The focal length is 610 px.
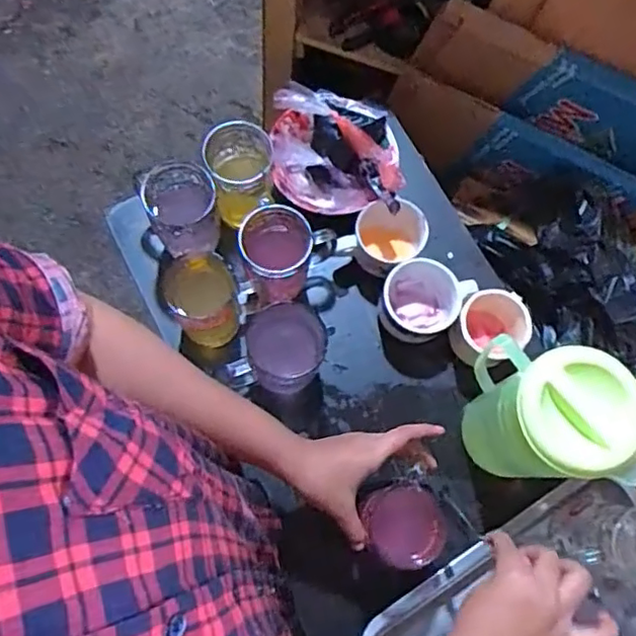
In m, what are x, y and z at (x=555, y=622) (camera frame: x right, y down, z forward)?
(0.175, 0.224, 0.450)

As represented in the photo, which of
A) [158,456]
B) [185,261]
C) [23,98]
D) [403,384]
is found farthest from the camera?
[23,98]

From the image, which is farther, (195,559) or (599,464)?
(599,464)

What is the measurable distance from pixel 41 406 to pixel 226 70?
165.8cm

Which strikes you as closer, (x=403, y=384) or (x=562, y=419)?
(x=562, y=419)

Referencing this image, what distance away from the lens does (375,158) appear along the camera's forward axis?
727mm

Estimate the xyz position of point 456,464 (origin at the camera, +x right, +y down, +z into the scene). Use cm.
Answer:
(15.2, 16.1, 67.4)

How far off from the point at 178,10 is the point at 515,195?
1.37m

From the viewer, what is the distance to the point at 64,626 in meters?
0.23

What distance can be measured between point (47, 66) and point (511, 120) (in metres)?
1.43

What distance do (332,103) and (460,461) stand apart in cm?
44.7

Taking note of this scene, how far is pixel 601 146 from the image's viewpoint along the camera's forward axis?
834 millimetres

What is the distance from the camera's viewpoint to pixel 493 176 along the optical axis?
905 millimetres

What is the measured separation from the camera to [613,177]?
856 mm

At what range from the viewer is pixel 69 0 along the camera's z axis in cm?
178.4

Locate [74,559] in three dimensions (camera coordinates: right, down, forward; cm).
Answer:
(-9.8, 9.7, 24.6)

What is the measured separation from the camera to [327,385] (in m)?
0.71

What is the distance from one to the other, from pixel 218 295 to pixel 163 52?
141.7 centimetres

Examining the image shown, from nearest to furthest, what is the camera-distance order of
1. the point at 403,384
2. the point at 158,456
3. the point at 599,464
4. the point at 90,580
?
the point at 90,580, the point at 158,456, the point at 599,464, the point at 403,384

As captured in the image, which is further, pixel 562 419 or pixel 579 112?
pixel 579 112

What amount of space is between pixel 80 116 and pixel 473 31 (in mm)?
1304

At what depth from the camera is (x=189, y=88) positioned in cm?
174.7

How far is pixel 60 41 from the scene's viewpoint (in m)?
1.73
